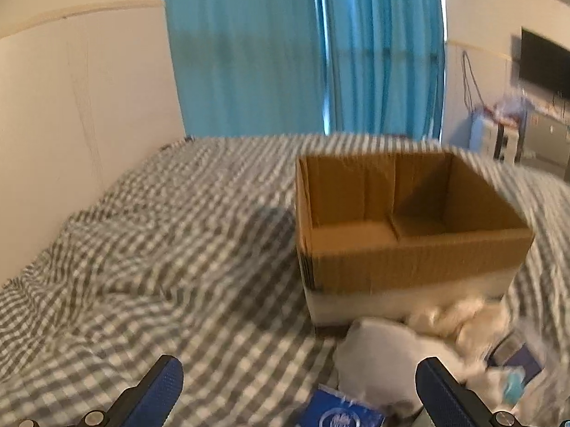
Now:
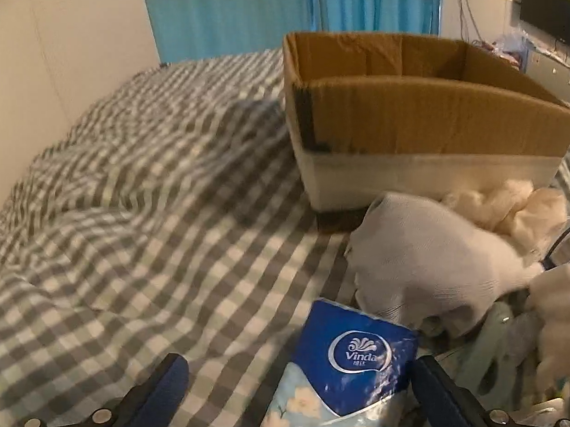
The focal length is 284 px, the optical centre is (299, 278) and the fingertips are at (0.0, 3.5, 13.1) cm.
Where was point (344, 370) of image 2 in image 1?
out of view
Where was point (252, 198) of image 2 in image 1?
[268, 306]
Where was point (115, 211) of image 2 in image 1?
[158, 301]
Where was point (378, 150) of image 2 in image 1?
[358, 291]
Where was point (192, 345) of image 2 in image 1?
[226, 414]
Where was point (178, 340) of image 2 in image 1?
[217, 411]
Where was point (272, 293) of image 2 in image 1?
[281, 382]
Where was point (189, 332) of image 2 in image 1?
[224, 406]
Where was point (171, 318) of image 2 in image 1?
[209, 394]
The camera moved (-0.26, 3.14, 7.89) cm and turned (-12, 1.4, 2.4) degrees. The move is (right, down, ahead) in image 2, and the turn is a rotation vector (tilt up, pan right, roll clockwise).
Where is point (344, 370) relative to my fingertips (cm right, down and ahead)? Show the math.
Match in image 1: out of view, so can't triangulate
Estimated depth ≈ 10.5 cm
Right of the camera ≈ 1.7 cm
Down from the camera ≈ 3.6 cm
Offset = (right, down, depth) - fingertips = (1.7, 3.6, 10.5) - (0.0, 3.5, 13.1) = (1.7, 0.1, -2.6) cm
Would closing now pinch that exact spot? maybe
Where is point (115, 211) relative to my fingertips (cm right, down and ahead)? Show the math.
Match in image 1: (158, 301)
Lens distortion: too large to triangulate
Estimated depth ≈ 20.8 cm
Right of the camera ≈ -16.4 cm
Down from the camera ≈ -5.9 cm
Offset = (right, down, depth) - fingertips = (-16.4, -5.9, 20.8) - (0.0, 3.5, 13.1) = (-16.4, -9.4, 7.7) cm
Would closing now pinch that exact spot? no
